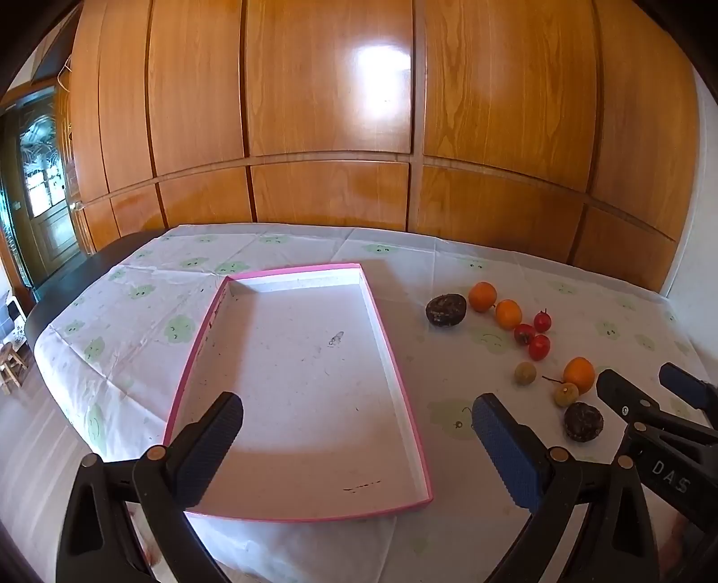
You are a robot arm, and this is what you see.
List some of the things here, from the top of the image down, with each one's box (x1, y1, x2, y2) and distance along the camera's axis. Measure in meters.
white tray: [164, 264, 432, 522]; 0.205 m
orange fruit: [468, 282, 497, 313]; 0.331 m
dark brown wrinkled fruit: [425, 294, 467, 327]; 0.305 m
orange fruit: [495, 300, 522, 331]; 0.310 m
small red fruit: [534, 310, 552, 333]; 0.304 m
small red fruit: [514, 323, 536, 346]; 0.284 m
small red fruit: [528, 335, 551, 361]; 0.264 m
orange fruit: [562, 357, 596, 395]; 0.216 m
small brown round fruit: [514, 362, 537, 386]; 0.238 m
small brown round fruit: [553, 383, 579, 408]; 0.209 m

